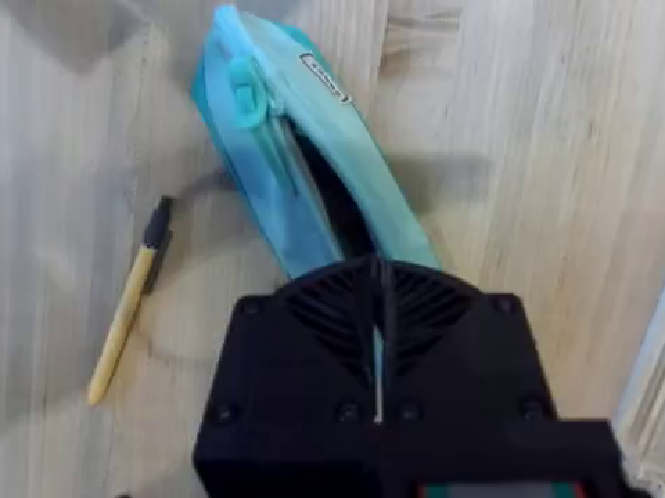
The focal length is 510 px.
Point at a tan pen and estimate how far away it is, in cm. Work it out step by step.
Pixel: (142, 271)
Endpoints: (94, 404), (169, 197)
Apparent span = √((169 − 94)² + (404 − 197)²) = 220 px
True span ≈ 14.7 cm
Distance = focal length × true span / apparent span = 510 × 14.7 / 220 = 34.1 cm
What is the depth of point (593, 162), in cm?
34.8
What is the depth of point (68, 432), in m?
0.34
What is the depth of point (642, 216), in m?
0.36
